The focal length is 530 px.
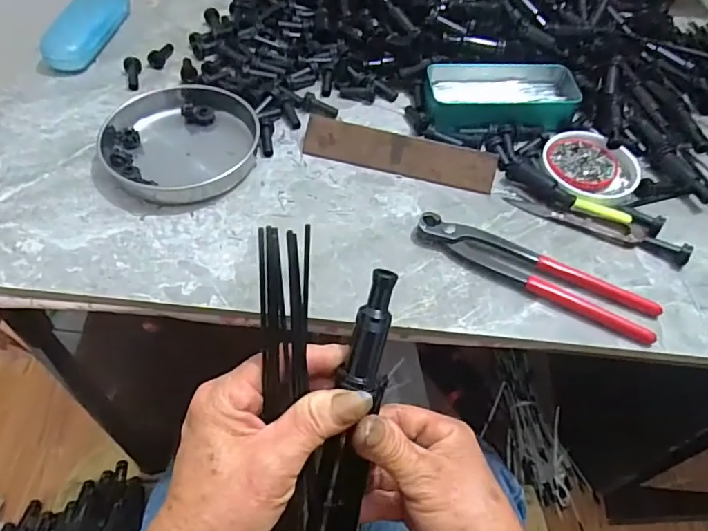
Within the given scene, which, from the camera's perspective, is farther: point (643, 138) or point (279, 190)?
point (643, 138)

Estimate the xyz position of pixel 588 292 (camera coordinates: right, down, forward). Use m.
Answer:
(0.189, 0.022, 0.428)

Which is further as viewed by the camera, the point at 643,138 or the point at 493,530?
the point at 643,138

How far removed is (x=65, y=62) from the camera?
0.581 metres

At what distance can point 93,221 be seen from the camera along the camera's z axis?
45.4 centimetres

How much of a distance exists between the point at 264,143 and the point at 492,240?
0.233 metres

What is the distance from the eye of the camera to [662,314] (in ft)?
1.388

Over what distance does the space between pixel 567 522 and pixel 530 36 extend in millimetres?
914

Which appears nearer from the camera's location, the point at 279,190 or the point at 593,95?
the point at 279,190

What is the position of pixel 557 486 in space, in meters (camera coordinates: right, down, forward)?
(0.392, 0.426, 1.034)

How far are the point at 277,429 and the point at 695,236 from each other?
1.340 feet

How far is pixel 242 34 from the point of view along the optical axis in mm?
615

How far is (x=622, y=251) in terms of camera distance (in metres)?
0.459

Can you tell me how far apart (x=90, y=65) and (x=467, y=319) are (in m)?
0.503

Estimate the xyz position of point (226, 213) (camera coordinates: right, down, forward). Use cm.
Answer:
(-11.2, -4.6, 46.6)

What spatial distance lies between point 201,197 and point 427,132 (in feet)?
0.746

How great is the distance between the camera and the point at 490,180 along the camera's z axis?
1.600 feet

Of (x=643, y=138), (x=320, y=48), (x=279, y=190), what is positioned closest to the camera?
(x=279, y=190)

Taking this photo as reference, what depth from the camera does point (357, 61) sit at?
58.7cm

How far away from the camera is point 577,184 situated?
1.630ft

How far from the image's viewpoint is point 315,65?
1.927 ft

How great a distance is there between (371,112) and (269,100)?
0.107 m

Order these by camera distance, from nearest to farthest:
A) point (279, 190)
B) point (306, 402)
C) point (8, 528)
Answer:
1. point (306, 402)
2. point (279, 190)
3. point (8, 528)
